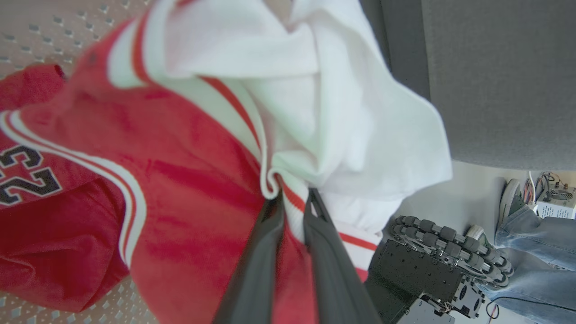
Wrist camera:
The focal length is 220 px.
1. what is distance of point (484, 222) to the camera
A: 0.478 meters B: 0.325 meters C: 0.221 meters D: 0.703 meters
D: 0.703 meters
2. what is distance of point (519, 38) to the camera
A: 0.412 meters B: 0.194 meters C: 0.091 meters
B: 0.194 meters
3. what is distance of point (471, 110) to the camera
A: 0.142 meters B: 0.255 meters
B: 0.255 meters
4. what is distance of point (436, 60) to the camera
A: 0.257 meters B: 0.125 meters C: 0.529 meters
A: 0.257 meters
5. what is distance of point (408, 232) to the camera
A: 0.581 meters B: 0.363 meters C: 0.930 meters D: 0.226 meters
B: 0.363 meters
6. what is distance of point (425, 233) to the camera
A: 0.213 meters B: 0.543 meters C: 0.340 meters D: 0.133 meters
C: 0.340 meters
